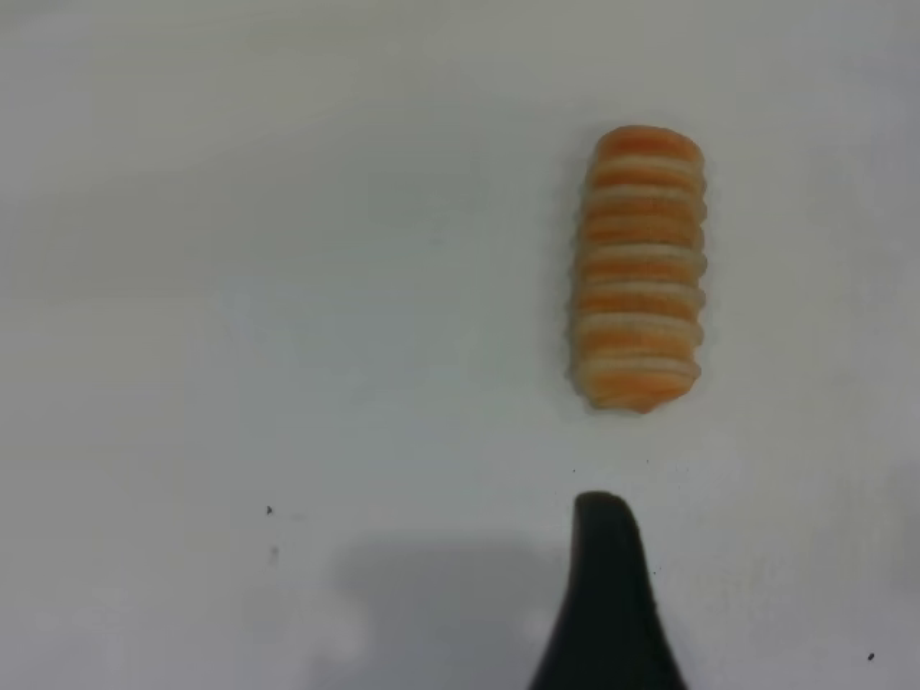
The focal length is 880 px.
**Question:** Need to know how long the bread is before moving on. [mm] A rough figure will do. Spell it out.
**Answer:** One hundred forty-six millimetres

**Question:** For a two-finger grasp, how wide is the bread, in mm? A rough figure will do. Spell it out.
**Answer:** Sixty-four millimetres

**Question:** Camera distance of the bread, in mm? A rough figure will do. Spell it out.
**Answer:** Four hundred twenty-nine millimetres

